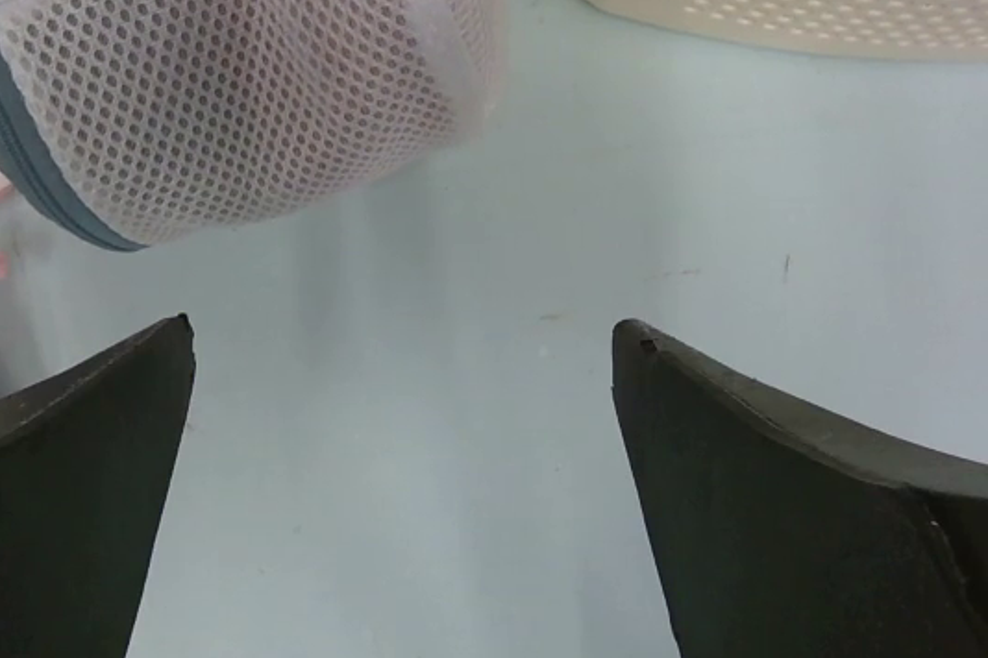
For the next grasp on the laundry bag located at [221, 12], shift left or shift right?
a) right b) left
Answer:
b) left
How far forward along the approach axis does the laundry bag located at [221, 12] sit relative to the gripper's fingertips?
a) 18.1 cm b) 8.4 cm
Answer:
b) 8.4 cm
